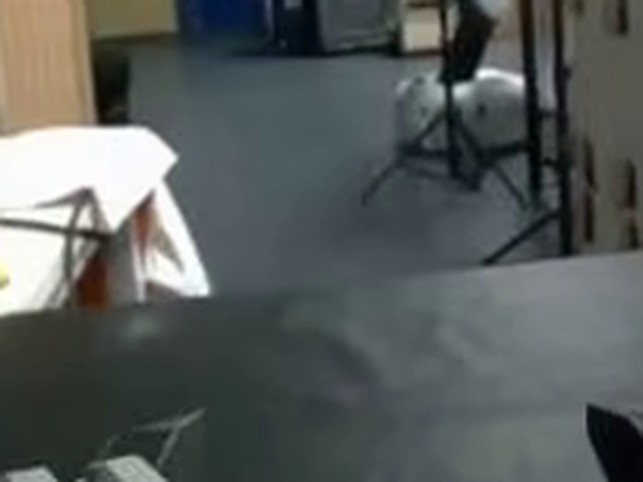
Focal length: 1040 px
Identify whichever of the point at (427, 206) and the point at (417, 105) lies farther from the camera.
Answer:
the point at (417, 105)
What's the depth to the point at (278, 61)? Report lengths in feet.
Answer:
about 20.4 feet
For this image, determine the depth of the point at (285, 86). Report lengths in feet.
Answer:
about 18.0 feet
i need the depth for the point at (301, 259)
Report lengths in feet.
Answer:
about 10.1 feet
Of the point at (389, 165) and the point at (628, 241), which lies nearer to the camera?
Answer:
the point at (628, 241)
